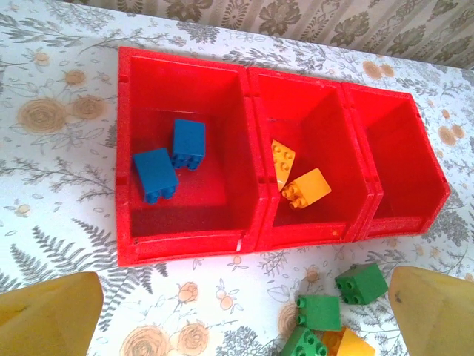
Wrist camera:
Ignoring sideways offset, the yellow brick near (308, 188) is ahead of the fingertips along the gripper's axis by twenty-one centimetres.
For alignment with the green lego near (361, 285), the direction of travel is right.
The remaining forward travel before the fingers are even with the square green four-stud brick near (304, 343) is eleven centimetres.
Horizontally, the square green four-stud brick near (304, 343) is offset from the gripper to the right.
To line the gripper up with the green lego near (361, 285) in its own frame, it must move sixteen centimetres down.
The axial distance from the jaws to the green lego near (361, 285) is fifteen centimetres.
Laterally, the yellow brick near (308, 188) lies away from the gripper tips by seven centimetres right.
